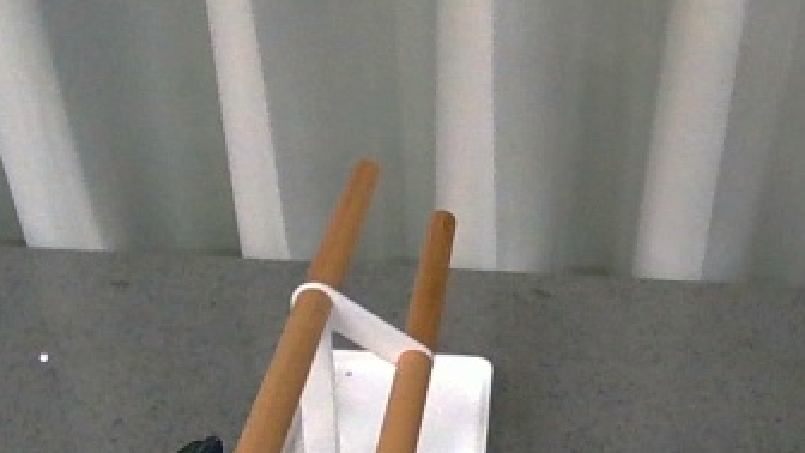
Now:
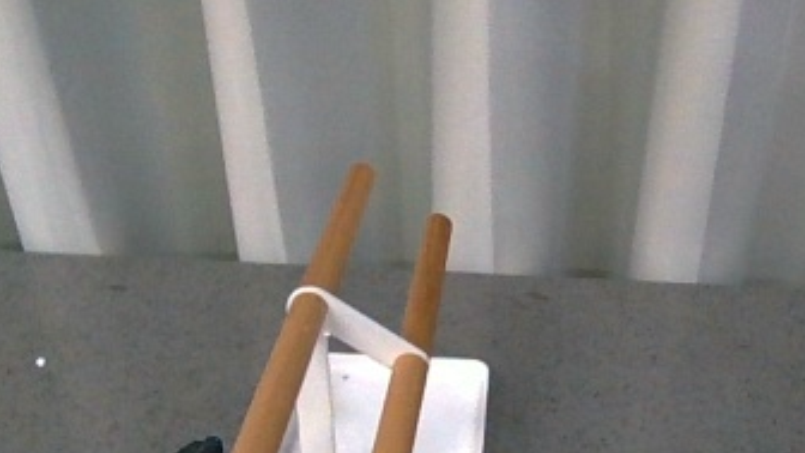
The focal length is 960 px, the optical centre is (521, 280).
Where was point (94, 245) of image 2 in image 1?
[97, 241]
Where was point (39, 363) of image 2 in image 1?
[42, 358]
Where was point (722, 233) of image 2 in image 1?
[725, 231]
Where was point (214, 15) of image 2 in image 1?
[218, 11]
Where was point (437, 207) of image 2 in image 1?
[440, 203]
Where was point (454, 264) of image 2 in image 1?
[457, 261]
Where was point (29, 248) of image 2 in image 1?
[33, 243]
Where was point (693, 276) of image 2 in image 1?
[697, 274]
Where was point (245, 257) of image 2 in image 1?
[248, 254]
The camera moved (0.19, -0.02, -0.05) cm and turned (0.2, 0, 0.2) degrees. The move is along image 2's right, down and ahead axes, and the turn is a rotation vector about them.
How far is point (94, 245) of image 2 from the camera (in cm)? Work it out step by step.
Match in image 1: (97, 241)
Lens distortion: small
With the camera's turn undone = (97, 241) rotated by (-0.2, 0, -0.2) degrees = (97, 246)
Parallax in x = 97 - 94 = 3 px, too small to triangulate
Depth by eye ≈ 68.2 cm
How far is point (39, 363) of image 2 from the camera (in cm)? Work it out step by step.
Match in image 1: (42, 358)
Lens distortion: small
With the camera's turn undone = (42, 358) rotated by (-0.2, 0, -0.2) degrees = (42, 363)
Parallax in x = 42 - 39 = 3 px, too small to triangulate
Depth by eye ≈ 57.2 cm
